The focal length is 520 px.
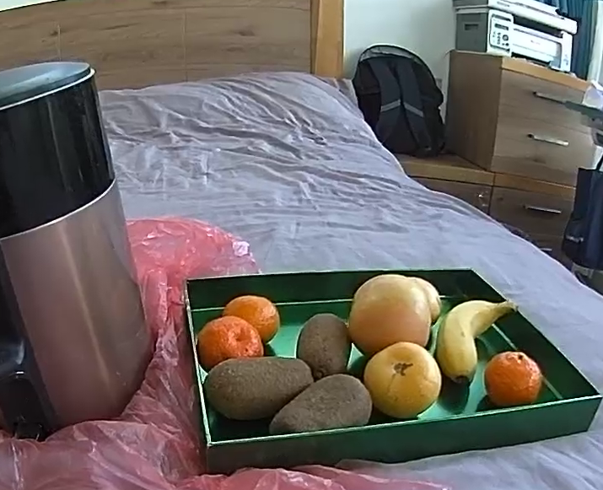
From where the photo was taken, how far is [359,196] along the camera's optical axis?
0.857m

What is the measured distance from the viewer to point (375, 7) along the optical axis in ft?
6.057

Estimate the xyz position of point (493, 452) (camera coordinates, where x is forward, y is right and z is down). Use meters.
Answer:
(0.298, 0.128, 0.123)

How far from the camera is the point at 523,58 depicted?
1.719 metres

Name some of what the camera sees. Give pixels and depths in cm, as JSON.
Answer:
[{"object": "banana", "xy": [465, 337], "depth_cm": 39.1}, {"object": "green tray", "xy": [397, 438], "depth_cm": 29.1}, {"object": "grapefruit", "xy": [391, 320], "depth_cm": 37.0}]

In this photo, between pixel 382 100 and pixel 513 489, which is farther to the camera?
pixel 382 100

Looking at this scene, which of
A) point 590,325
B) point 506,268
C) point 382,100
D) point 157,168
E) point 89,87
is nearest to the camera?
point 89,87

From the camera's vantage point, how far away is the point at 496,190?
1756 mm

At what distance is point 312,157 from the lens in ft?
3.886

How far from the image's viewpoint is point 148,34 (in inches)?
66.47

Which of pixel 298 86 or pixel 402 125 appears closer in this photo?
pixel 298 86

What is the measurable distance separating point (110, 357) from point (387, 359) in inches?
7.25

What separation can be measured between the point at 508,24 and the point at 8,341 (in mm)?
1913

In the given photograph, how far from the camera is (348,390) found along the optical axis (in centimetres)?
31.3

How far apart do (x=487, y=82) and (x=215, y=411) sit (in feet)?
5.631

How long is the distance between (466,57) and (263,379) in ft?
6.046

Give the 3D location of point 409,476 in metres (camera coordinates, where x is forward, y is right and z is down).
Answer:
(0.273, 0.066, 0.127)

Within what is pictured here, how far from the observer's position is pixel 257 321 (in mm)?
389
